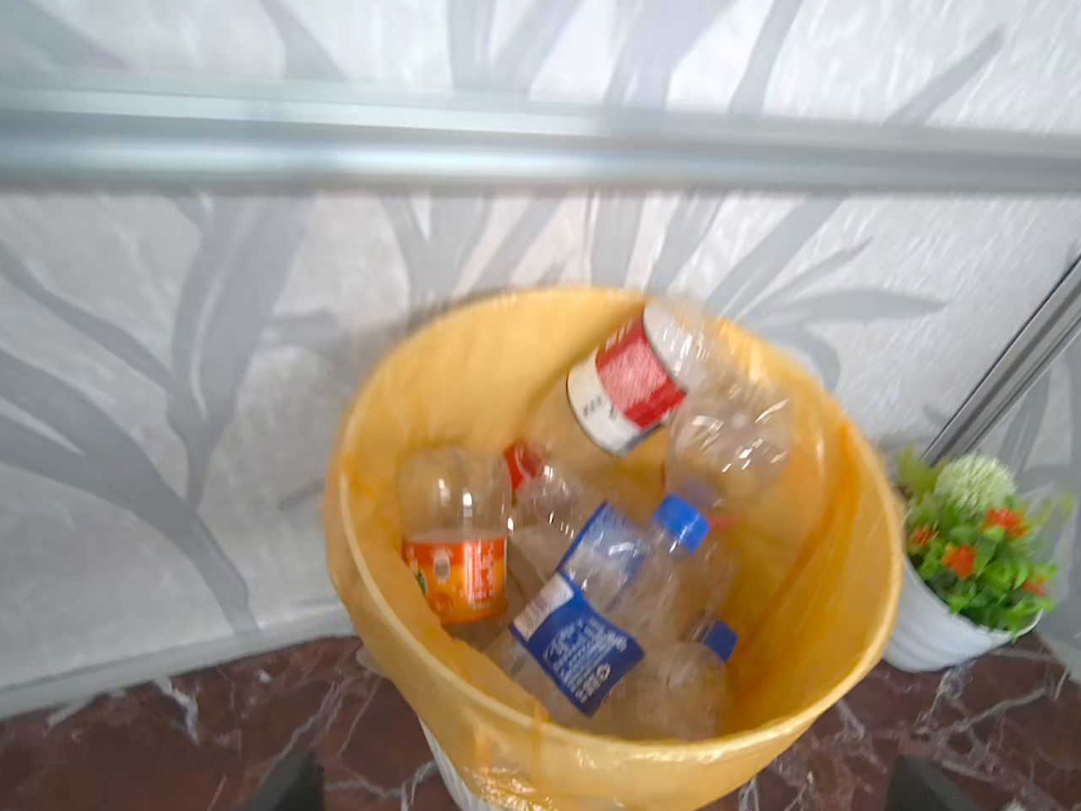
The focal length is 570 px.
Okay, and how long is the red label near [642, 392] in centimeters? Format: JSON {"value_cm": 5.5}
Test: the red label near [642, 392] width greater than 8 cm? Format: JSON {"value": false}
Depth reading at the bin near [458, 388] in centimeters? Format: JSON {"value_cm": 34.5}
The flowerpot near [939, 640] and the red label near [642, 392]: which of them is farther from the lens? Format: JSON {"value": "flowerpot"}
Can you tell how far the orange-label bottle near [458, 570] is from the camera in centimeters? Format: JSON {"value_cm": 31.1}
